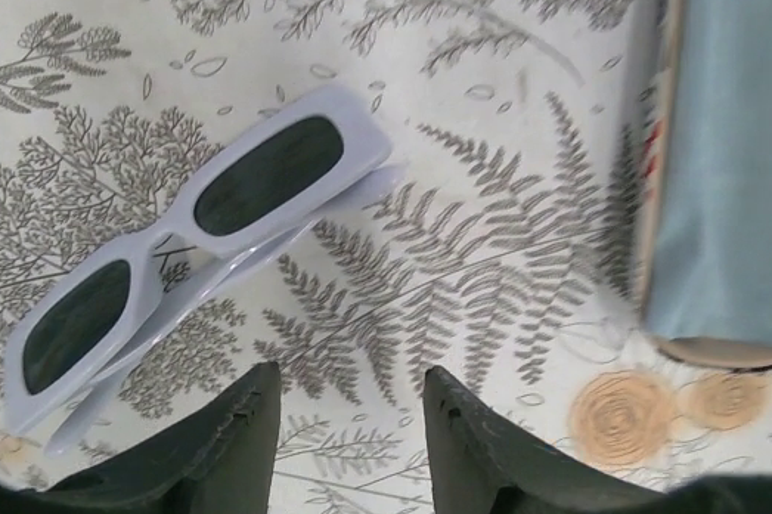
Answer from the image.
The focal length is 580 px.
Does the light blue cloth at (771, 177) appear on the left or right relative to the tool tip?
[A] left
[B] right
B
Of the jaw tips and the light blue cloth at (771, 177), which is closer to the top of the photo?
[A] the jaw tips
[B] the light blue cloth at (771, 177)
B
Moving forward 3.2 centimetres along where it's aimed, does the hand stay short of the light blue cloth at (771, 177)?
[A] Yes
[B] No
A
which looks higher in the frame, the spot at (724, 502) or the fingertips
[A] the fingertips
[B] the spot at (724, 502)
A
